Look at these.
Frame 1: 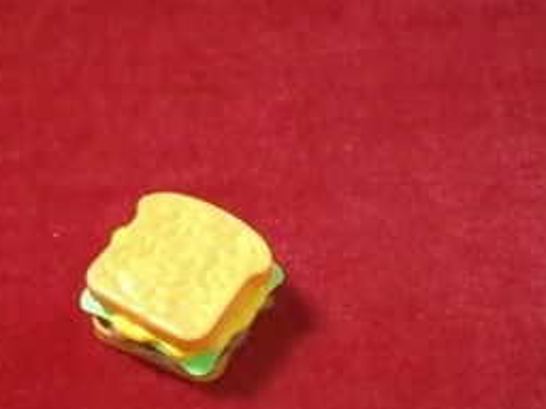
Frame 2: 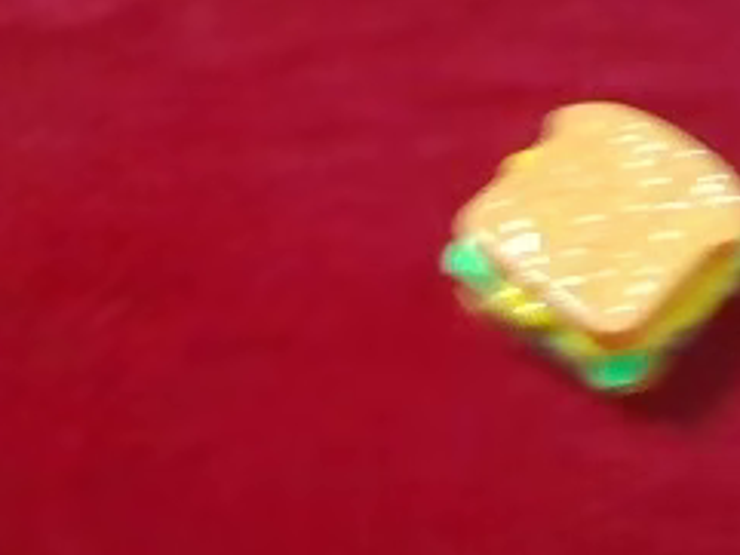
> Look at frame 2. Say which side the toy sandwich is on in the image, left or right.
right
